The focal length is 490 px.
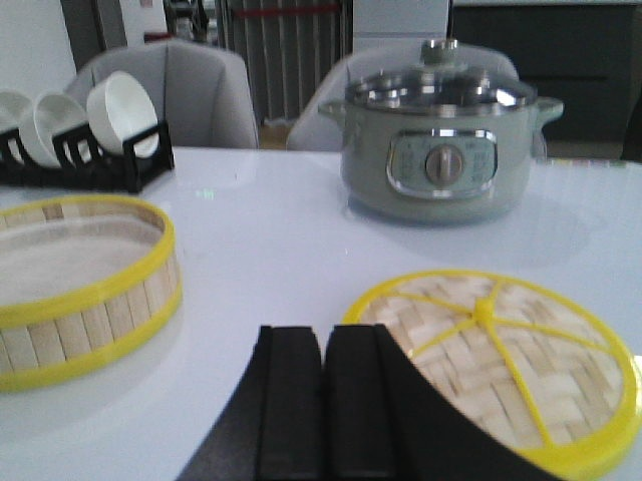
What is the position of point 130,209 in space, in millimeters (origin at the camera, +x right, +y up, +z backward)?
(-199, 20, -529)

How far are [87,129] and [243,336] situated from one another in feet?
1.611

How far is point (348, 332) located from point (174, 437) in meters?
0.267

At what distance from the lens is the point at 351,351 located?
104mm

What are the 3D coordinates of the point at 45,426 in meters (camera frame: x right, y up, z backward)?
(-0.186, -0.135, -0.341)

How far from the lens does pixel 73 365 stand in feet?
1.239

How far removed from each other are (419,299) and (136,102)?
574 mm

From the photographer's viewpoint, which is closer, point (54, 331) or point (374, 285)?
point (54, 331)

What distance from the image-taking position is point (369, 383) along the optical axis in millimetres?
93

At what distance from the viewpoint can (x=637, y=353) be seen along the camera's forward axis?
394mm

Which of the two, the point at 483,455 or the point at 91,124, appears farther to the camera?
the point at 91,124

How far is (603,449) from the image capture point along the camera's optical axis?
289mm

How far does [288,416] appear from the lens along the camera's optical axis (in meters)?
0.083

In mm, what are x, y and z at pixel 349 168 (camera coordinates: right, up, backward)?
(41, 77, -629)

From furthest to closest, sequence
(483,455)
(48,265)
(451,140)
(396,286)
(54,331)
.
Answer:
(451,140), (48,265), (396,286), (54,331), (483,455)

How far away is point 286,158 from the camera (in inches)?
34.11

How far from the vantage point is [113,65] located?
1.056 meters

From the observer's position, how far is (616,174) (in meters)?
0.759

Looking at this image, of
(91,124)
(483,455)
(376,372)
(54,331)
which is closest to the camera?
(483,455)

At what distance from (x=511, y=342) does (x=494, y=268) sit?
0.590 ft

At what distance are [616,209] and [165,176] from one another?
0.651 meters

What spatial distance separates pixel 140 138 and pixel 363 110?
338 millimetres

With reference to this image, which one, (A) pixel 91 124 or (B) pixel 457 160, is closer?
(B) pixel 457 160
